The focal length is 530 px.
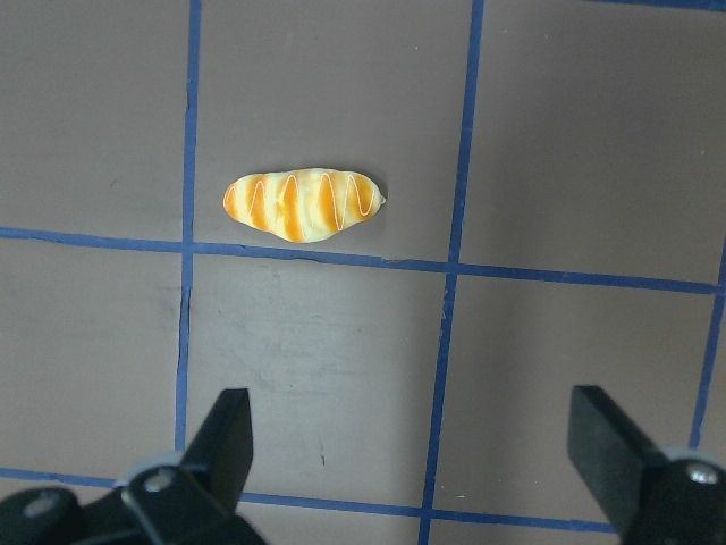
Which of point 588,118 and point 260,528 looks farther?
point 260,528

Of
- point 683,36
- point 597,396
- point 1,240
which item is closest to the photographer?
point 597,396

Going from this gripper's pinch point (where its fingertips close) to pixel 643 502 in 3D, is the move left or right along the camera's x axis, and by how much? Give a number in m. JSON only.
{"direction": "right", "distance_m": 0.041}

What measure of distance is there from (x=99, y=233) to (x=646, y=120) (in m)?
0.489

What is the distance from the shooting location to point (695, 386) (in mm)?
482

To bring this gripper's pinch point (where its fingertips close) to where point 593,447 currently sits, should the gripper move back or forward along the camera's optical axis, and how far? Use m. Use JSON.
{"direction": "back", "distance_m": 0.031}

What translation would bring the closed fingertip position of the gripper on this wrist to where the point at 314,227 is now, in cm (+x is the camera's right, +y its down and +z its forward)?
(-5.9, -7.4, 27.7)

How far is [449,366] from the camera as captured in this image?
0.486 metres

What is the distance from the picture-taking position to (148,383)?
49.6cm

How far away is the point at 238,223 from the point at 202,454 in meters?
0.381

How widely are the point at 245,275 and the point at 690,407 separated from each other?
16.68 inches

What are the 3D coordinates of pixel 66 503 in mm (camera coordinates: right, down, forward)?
(-54, 41, 93)

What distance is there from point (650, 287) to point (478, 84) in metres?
0.235

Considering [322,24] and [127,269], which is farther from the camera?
[127,269]

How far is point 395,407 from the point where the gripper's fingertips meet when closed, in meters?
0.345

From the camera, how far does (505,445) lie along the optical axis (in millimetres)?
495

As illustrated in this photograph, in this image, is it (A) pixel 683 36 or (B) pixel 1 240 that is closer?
(A) pixel 683 36

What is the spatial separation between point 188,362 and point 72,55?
0.945 feet

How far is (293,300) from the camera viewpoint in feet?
1.579

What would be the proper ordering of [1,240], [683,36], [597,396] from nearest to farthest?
[597,396], [683,36], [1,240]

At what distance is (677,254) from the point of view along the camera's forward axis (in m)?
0.466

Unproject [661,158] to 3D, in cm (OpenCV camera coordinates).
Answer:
(24.9, -9.7, 45.5)

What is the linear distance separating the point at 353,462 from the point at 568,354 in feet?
0.734

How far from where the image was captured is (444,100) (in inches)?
17.86

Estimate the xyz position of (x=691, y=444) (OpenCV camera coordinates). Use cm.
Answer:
(29.6, 16.1, 49.0)

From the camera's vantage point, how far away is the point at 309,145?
462 mm

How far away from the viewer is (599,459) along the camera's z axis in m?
0.125
